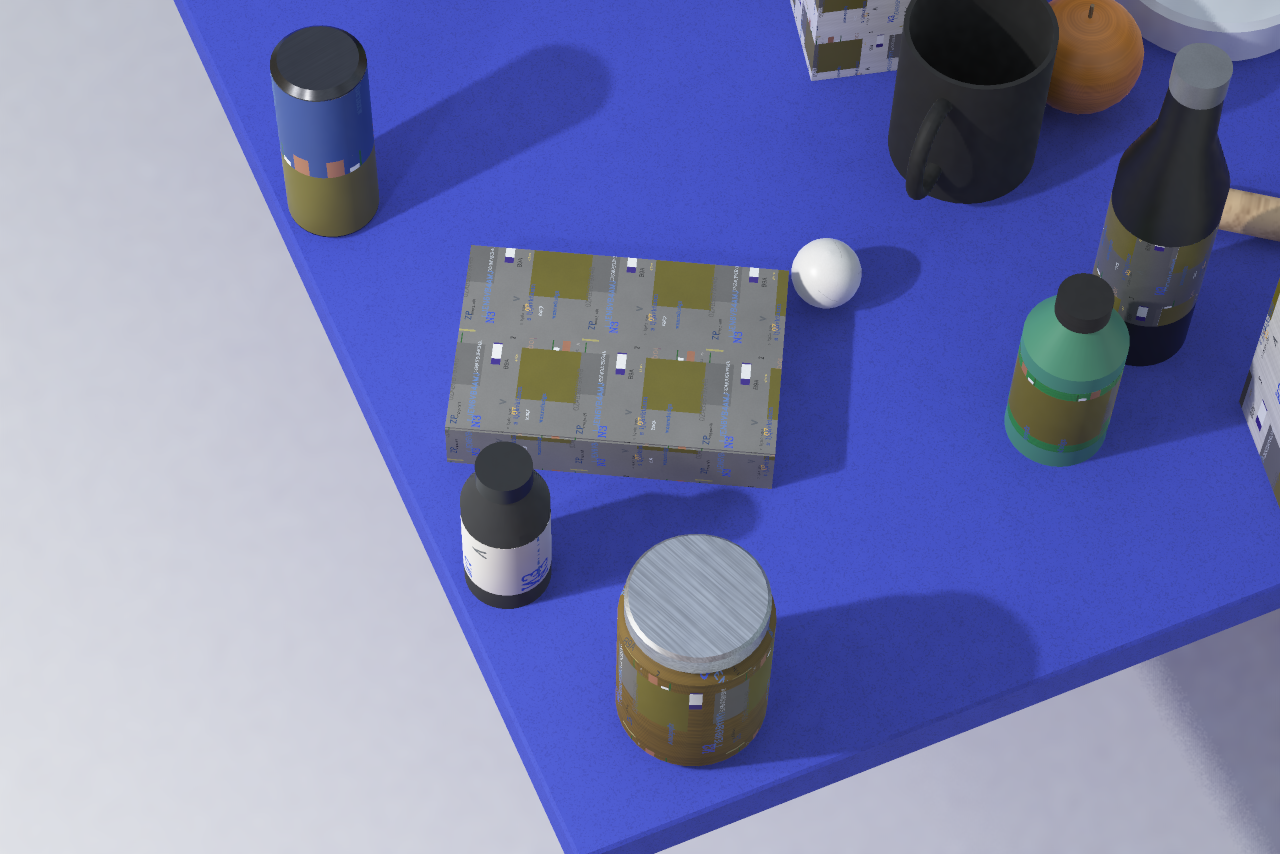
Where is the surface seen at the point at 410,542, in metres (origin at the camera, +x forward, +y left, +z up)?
(2.432, 0.180, -0.090)

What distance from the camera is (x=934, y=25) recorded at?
5.910 feet

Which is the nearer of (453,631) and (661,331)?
(661,331)

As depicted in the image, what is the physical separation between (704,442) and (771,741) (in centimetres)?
17.0

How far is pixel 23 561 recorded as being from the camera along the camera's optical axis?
241.7cm

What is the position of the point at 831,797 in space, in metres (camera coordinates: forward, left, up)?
(2.320, -0.143, -0.277)

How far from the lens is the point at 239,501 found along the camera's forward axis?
2.450 m

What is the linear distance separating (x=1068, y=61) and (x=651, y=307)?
0.958 ft

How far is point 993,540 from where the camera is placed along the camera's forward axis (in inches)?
66.66

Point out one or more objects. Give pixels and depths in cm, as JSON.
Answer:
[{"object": "bottle", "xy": [1168, 208], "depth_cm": 163.5}, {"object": "jar", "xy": [694, 650], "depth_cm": 152.3}]

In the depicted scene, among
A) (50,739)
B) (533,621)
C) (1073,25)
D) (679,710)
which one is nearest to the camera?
(679,710)

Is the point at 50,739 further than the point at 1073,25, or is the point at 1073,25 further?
the point at 50,739

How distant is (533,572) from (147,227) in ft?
3.420

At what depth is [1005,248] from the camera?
1.799 meters

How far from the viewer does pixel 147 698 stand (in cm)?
235.5

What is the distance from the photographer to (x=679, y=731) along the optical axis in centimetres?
157.8

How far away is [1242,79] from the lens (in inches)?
73.59

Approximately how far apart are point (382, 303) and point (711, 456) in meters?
0.222
